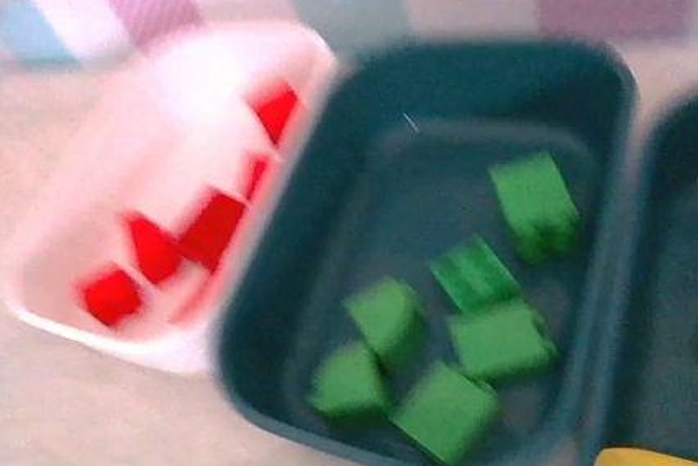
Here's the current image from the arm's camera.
If the square green brick located at (500, 342) were nudged toward the picture's centre line, which way would it travel, right or left? Answer: left
Where should a robot be, right or left of the square green brick located at (500, 342), to push it away from the side edge of the picture it's nearest? Answer: right
